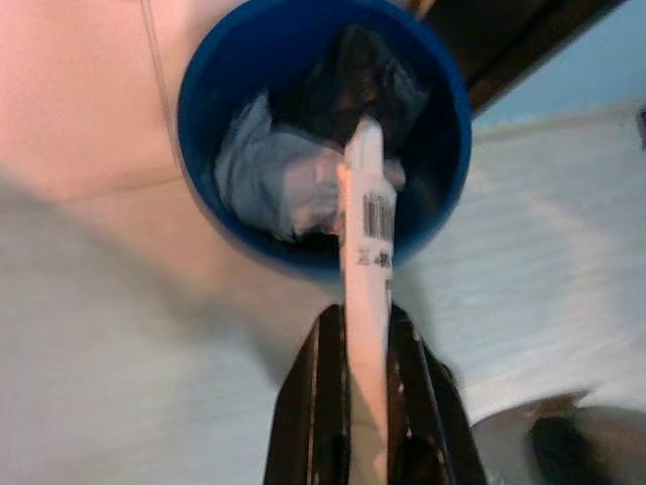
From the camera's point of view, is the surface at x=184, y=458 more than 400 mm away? Yes.
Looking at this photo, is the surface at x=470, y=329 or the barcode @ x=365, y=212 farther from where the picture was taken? The farther one is the surface at x=470, y=329.
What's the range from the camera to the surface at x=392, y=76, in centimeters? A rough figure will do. The camera is 47 cm from the surface at x=392, y=76.
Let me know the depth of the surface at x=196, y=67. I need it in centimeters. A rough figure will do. Close to 39 cm.
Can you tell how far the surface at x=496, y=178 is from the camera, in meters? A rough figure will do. Roughly 0.71 m.
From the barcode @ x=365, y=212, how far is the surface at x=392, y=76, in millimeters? About 425 mm, straight-line.
